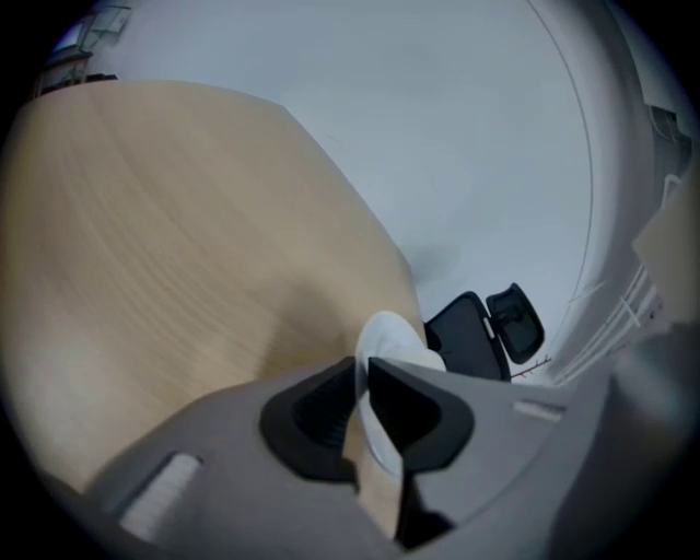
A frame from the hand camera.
Query: Which one's further back, the point at (426, 317) or the point at (281, 253)? Format: JSON
Result: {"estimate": "point at (426, 317)"}
Query: How much more depth does the point at (267, 154) have than the point at (205, 316), in cm? Format: JSON
Result: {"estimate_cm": 16.9}
Query: Of the point at (244, 375) and the point at (465, 284), which one is farther from the camera? Format: JSON
Result: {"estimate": "point at (465, 284)"}
Query: The point at (398, 229) is how far from the camera, in cm? Format: JSON
Result: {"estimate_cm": 78.5}
Query: Give me the direct distance from the point at (398, 229) to the point at (465, 284). I need it in cm. Format: JSON
Result: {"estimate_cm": 59.9}
Query: Checking: how far is the point at (426, 317) from the point at (281, 253), in cm? Format: JSON
Result: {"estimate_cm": 124.4}
